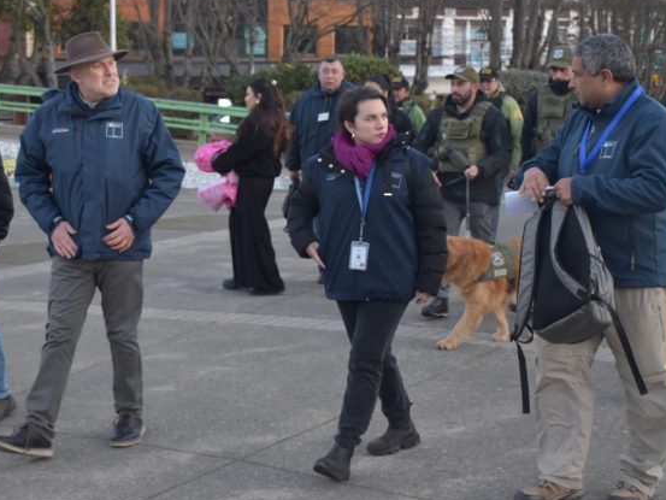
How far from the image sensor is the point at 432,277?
522cm

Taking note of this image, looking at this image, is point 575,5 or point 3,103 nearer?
point 3,103

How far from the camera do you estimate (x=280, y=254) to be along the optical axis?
12.3 m

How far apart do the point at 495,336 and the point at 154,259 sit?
15.9 ft

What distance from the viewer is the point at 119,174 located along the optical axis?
18.1 ft

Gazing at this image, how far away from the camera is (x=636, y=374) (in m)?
4.74

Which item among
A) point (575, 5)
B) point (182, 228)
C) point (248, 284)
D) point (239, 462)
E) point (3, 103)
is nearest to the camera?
point (239, 462)

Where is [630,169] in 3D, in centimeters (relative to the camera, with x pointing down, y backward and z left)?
(-29, -463, -107)

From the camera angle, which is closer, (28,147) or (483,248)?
(28,147)

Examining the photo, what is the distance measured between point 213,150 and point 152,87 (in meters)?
19.7

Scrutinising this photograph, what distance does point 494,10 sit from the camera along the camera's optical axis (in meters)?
34.1

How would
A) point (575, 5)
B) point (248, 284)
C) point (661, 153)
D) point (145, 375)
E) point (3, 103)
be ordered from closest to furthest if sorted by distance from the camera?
point (661, 153) → point (145, 375) → point (248, 284) → point (3, 103) → point (575, 5)

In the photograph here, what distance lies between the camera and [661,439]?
486 centimetres

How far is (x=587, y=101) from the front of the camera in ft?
15.5

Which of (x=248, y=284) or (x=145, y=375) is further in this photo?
(x=248, y=284)

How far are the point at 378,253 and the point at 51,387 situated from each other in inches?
63.0

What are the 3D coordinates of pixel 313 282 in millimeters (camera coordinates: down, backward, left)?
(268, -10495, 160)

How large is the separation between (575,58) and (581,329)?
39.9 inches

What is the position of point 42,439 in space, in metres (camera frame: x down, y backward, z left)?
(0.83, -5.53, 1.27)

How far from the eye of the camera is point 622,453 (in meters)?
5.44

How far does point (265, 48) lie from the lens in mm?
55171

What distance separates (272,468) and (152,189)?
133 cm

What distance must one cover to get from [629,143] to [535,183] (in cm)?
36
